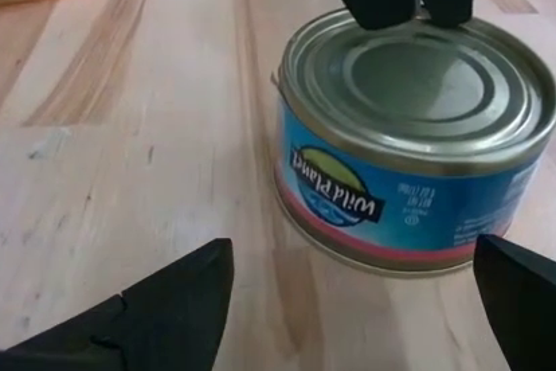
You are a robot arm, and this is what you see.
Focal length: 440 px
<question>left or right of the gripper, the tuna can at 422,108?</question>
<answer>Right</answer>
<question>quick one: wrist camera frame, up or down for the fingers to point at the tuna can at 422,108</question>
<answer>Up</answer>
<question>How far forward along the gripper's axis does the tuna can at 422,108 sit relative to the gripper's fingertips?</question>
<answer>1.6 centimetres</answer>
